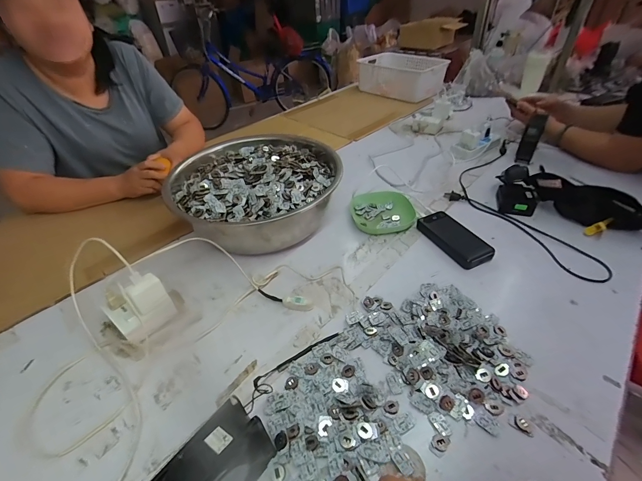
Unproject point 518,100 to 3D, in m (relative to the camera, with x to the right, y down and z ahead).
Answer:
(0.655, -0.462, 1.029)

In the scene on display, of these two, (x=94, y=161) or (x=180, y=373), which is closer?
(x=180, y=373)

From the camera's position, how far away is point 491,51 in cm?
160.6

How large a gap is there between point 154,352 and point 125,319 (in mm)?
74

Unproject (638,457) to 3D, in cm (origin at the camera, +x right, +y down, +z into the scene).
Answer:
(63.2, 43.3, 61.7)

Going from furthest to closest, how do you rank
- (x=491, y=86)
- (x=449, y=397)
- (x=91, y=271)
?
(x=491, y=86)
(x=91, y=271)
(x=449, y=397)

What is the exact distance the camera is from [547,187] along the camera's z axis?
2.340 feet

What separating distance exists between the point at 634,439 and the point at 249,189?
0.915 meters

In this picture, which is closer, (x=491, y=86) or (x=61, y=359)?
(x=61, y=359)

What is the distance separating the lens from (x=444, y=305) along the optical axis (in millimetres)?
520

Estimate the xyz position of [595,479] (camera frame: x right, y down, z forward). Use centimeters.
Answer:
(31.5, 27.4, 35.6)

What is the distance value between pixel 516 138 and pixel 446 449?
0.950 m

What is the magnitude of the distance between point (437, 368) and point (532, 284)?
28.8cm

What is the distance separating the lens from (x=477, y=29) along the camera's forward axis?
1.525 metres

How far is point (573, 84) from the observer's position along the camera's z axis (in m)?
1.539

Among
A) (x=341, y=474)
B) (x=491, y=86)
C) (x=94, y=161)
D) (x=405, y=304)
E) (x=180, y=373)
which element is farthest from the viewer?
(x=491, y=86)

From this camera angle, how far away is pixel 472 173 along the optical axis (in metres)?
0.888

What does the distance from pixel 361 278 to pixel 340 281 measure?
0.041m

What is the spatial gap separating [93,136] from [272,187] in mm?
645

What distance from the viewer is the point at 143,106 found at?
3.218ft

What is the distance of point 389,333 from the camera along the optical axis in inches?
19.34

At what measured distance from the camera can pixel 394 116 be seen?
4.254 ft

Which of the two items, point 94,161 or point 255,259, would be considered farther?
point 94,161
